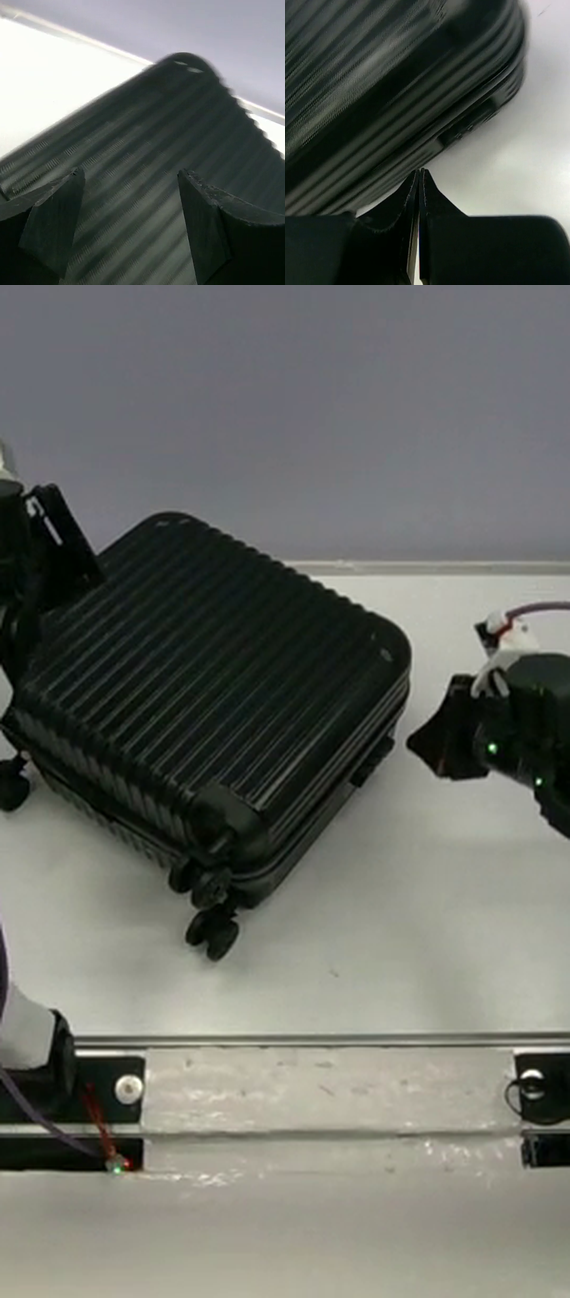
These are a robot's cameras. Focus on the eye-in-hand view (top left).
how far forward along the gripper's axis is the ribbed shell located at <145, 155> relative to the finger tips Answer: Approximately 7cm.
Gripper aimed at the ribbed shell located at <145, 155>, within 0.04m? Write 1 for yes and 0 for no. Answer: 0
